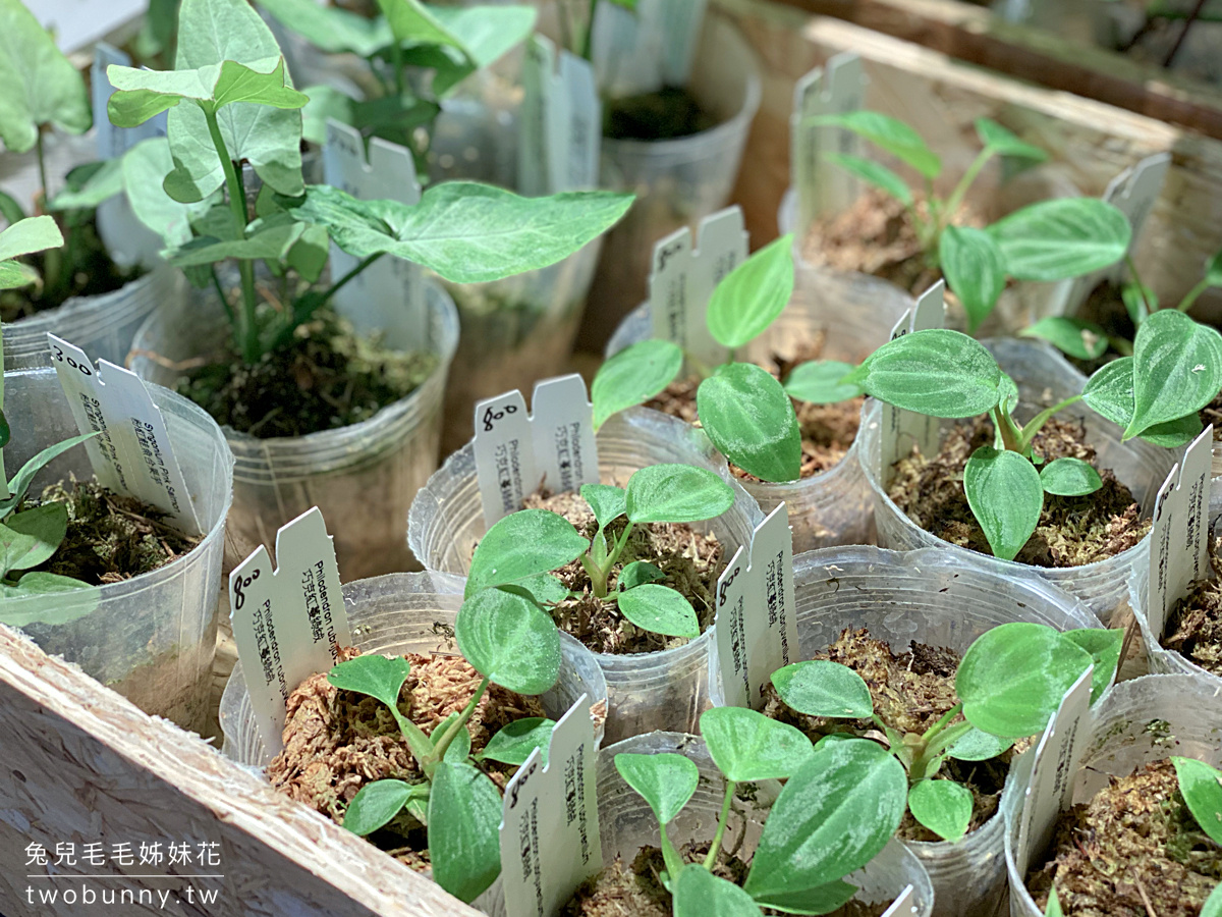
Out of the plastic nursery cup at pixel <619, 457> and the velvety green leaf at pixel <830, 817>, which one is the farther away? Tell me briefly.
Farther: the plastic nursery cup
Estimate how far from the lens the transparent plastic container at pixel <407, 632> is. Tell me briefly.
I'd estimate 418 mm.
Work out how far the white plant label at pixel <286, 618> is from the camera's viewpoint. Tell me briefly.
It's 388 mm away.
